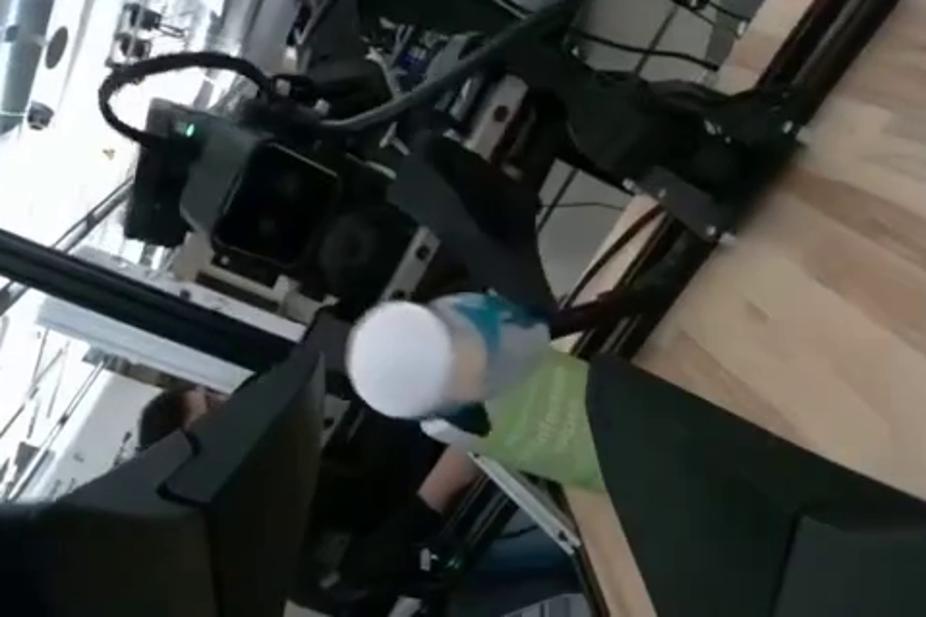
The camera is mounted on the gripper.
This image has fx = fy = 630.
Query: Measure how far the cap located at (401,356) is from the gripper's fingertips.
Result: about 1.7 cm
